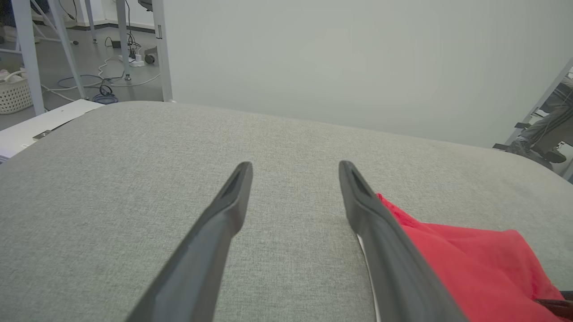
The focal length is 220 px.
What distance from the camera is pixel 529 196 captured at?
1.174 feet

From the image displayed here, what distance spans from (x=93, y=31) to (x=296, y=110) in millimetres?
2847

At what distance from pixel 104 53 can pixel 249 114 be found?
2.088m

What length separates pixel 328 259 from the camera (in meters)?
0.207

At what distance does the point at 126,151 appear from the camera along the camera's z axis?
286 millimetres

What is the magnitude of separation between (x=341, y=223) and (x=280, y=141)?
0.168 meters

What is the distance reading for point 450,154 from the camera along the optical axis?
1.449ft

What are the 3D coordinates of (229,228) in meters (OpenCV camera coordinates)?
(-0.020, 0.027, 0.076)

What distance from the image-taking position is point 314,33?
57.8 cm

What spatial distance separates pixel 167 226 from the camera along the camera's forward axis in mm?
208

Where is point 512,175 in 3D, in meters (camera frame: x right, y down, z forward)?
(0.450, 0.045, 0.413)

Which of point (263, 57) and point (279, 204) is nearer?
point (279, 204)

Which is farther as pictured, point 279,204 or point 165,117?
point 165,117

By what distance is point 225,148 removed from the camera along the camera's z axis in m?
0.319

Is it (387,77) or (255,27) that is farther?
(387,77)

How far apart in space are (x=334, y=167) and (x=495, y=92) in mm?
708

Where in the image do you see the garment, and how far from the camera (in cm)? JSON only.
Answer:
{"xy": [470, 268], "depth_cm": 21.5}

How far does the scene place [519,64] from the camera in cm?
60.4
